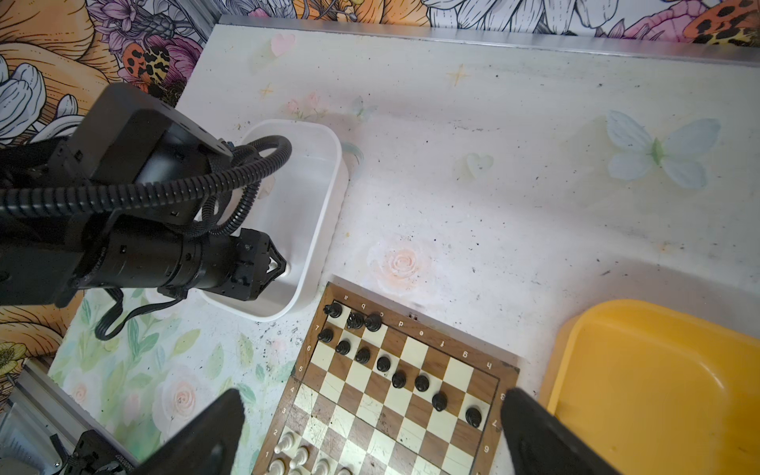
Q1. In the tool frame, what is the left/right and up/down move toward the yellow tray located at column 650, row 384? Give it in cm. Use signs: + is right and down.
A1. 27.1, 13.6

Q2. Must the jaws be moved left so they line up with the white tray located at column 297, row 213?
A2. Yes.

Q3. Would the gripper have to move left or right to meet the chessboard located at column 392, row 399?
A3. right

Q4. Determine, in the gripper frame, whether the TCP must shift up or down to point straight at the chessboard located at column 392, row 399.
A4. down

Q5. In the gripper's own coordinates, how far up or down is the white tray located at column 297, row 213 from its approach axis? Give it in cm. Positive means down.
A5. 4.7

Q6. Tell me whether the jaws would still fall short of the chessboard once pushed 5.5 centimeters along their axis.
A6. Yes.

